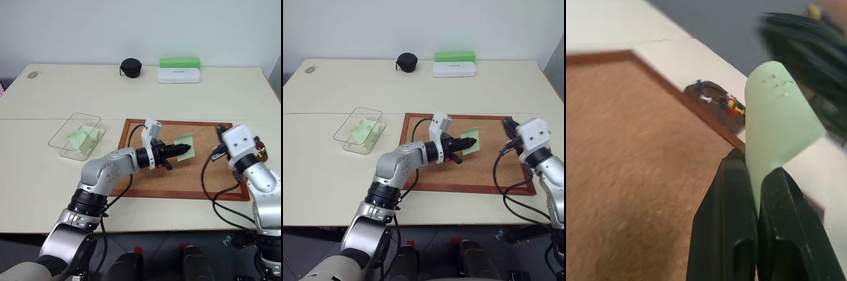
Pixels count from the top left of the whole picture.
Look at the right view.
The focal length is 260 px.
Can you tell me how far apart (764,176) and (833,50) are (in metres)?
0.088

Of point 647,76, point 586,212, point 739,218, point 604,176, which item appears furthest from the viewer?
point 647,76

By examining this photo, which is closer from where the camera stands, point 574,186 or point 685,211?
point 574,186

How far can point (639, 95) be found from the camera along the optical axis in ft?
0.840

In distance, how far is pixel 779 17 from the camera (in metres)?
0.127

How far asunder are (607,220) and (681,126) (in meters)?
0.125

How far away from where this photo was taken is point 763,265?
62 mm

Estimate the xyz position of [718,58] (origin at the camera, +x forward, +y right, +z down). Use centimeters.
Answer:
(52.8, 2.6, -17.1)

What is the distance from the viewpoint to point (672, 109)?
0.882ft

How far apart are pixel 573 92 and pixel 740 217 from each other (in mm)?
197

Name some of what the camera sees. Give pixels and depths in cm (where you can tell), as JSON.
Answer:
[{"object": "note", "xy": [776, 120]}, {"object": "tray", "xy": [715, 98], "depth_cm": 34.2}]

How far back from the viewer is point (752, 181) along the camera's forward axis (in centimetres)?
7.4

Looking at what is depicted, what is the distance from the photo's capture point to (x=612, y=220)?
0.498 feet

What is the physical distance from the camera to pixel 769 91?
8.1 centimetres

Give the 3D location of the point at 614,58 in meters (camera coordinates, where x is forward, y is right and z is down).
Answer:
(0.279, -0.097, -0.088)

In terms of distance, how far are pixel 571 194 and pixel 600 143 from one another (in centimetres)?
4.7

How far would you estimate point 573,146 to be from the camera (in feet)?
0.571

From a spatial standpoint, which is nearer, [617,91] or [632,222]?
[632,222]
